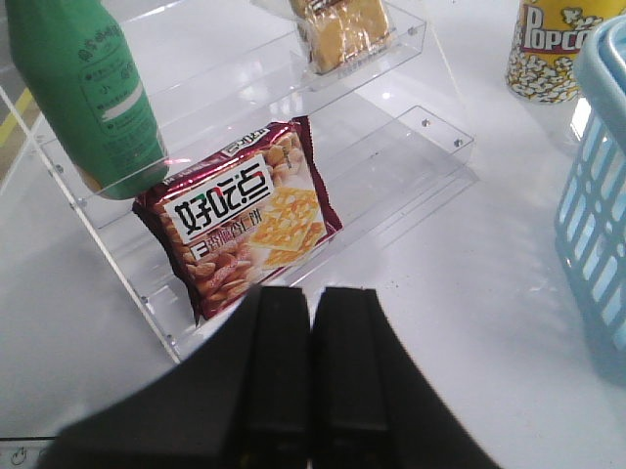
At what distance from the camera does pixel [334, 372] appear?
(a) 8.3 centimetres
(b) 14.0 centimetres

a

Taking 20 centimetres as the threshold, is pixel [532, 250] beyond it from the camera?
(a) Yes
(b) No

a

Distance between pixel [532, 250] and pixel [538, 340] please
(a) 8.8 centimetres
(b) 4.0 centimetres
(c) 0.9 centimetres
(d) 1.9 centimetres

a

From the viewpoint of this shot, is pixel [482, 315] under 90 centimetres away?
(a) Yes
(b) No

a

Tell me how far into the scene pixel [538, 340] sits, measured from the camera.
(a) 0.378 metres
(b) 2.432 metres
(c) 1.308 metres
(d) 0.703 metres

a

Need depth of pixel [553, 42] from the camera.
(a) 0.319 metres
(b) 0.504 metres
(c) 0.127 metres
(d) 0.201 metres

b

